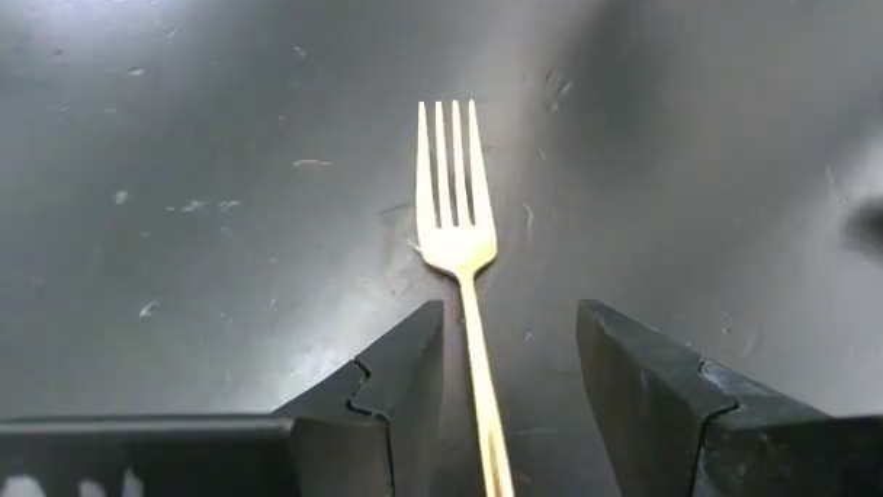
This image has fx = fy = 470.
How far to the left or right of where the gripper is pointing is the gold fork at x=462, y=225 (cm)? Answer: Estimate: 1.3 cm to the left.
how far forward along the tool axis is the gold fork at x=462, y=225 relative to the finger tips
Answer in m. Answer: Estimated 0.064 m.
